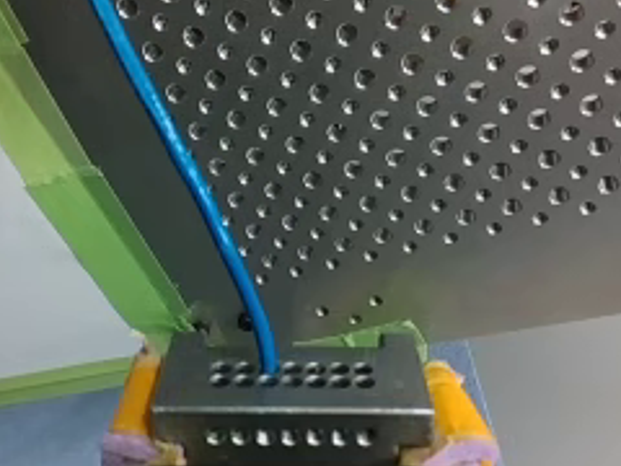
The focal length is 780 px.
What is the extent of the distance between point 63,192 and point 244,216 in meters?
0.092

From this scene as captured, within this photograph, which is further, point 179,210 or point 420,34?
point 179,210

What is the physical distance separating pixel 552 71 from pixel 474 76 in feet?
0.096

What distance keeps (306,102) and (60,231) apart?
0.156 metres

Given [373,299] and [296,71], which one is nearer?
[296,71]

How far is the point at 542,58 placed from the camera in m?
0.308

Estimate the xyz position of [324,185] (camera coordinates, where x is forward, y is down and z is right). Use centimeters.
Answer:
(35.9, -2.2, 0.7)

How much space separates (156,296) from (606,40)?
0.834 feet

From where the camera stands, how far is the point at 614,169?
1.094 feet

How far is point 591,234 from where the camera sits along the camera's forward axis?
1.169 ft

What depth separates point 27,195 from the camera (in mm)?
390

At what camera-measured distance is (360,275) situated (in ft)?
1.285

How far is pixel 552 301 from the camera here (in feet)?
1.262

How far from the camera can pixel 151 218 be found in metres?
0.388

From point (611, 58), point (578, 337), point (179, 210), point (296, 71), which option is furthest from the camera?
point (578, 337)

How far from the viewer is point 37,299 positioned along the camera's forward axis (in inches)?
17.44

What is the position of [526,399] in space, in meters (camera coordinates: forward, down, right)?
(0.581, 0.124, 0.161)

